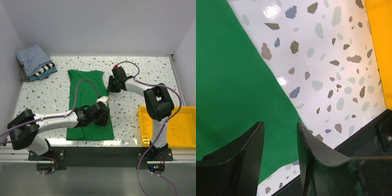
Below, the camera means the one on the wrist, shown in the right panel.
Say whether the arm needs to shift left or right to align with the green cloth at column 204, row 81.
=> Relative to my fingers, the green cloth at column 204, row 81 is on my left.
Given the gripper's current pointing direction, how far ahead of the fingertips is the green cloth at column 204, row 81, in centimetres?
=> The axial distance from the jaws to the green cloth at column 204, row 81 is 4.9 centimetres.
